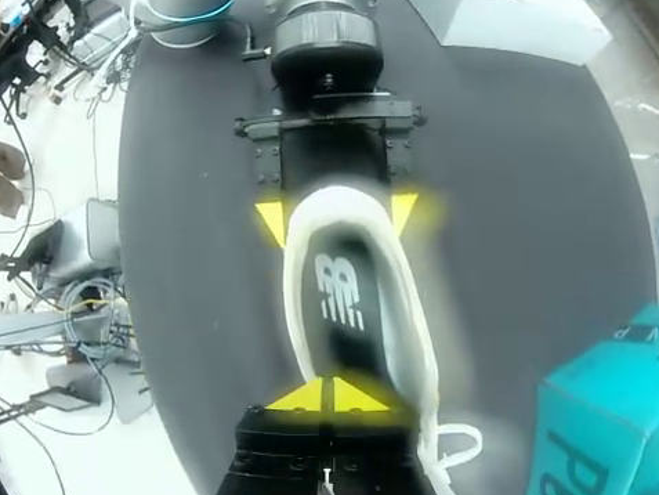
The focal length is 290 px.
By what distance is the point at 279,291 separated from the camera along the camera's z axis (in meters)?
0.24

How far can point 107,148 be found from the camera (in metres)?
1.09

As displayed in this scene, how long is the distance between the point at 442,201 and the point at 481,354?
5.72 inches

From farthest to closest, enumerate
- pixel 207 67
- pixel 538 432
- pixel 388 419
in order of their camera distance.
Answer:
pixel 207 67
pixel 538 432
pixel 388 419

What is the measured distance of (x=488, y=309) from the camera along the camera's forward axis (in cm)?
23.4

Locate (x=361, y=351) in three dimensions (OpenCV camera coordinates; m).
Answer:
(0.023, 0.074, 0.199)

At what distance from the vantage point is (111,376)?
66.5 centimetres

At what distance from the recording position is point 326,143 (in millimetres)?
252

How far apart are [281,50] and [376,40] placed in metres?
0.05

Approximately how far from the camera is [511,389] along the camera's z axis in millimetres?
224

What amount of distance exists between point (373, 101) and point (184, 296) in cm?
22.8

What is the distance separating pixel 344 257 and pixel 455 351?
135 mm

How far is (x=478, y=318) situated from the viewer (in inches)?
9.17

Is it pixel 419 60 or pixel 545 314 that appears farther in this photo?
pixel 419 60

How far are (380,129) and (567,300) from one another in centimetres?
26.0

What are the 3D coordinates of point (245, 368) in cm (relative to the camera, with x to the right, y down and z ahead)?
(-7.5, 10.5, 23.3)

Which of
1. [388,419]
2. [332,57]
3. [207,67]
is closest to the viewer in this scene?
[388,419]

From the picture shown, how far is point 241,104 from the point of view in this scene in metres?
0.26

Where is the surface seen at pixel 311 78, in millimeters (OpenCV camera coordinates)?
(-11, -103, 155)

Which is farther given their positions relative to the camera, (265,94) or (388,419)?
(265,94)

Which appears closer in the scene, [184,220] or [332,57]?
[332,57]

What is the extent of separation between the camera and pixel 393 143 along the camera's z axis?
0.20 m

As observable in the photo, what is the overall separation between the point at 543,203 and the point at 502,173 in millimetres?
59
